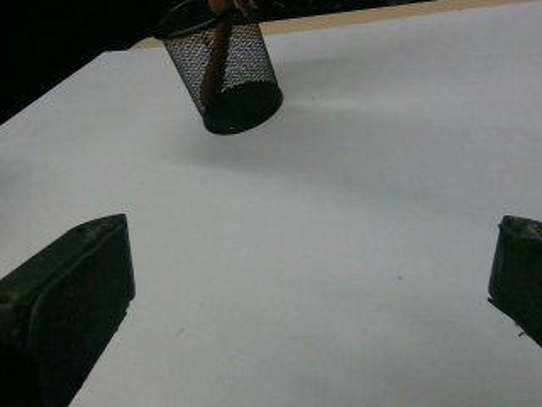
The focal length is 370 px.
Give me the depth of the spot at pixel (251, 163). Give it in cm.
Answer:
29.8
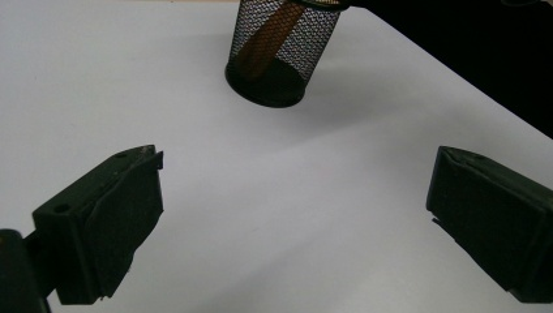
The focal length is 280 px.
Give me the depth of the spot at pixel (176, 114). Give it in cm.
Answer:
22.1
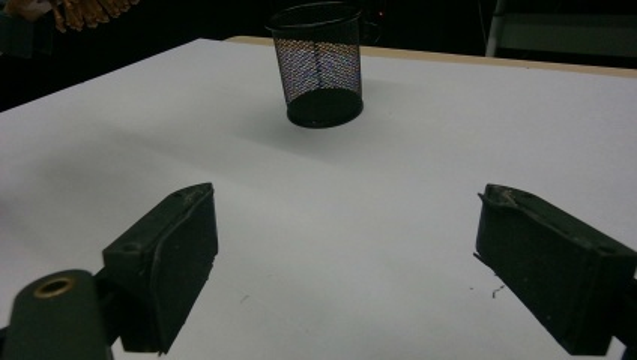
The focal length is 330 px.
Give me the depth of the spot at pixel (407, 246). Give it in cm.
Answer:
20.0
